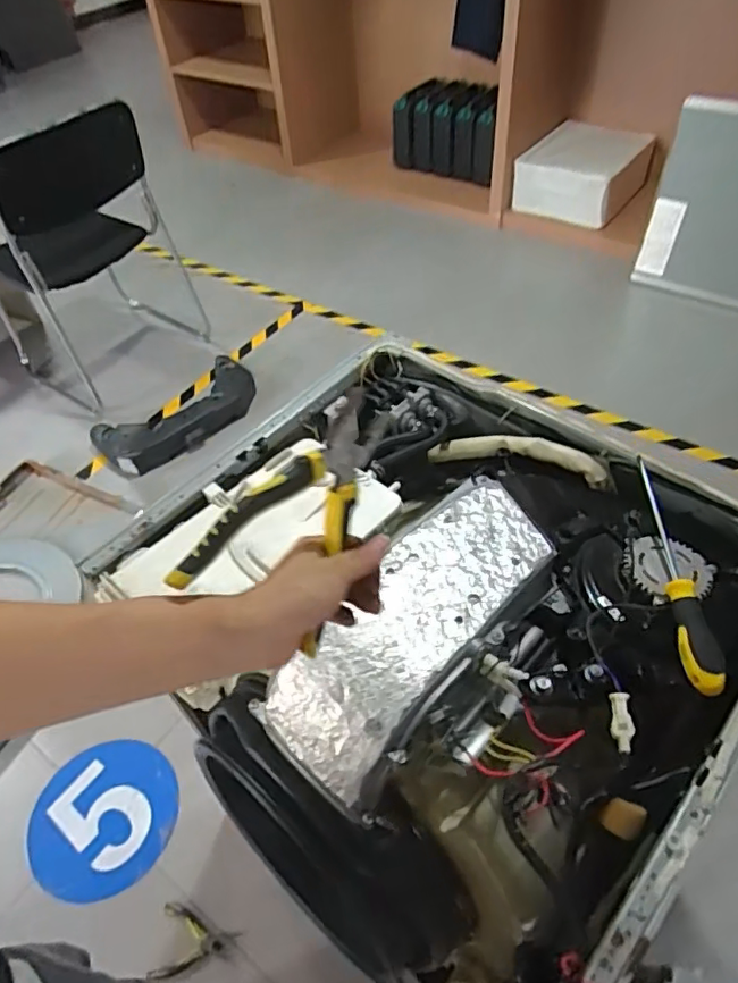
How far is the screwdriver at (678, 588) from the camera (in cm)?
58.6
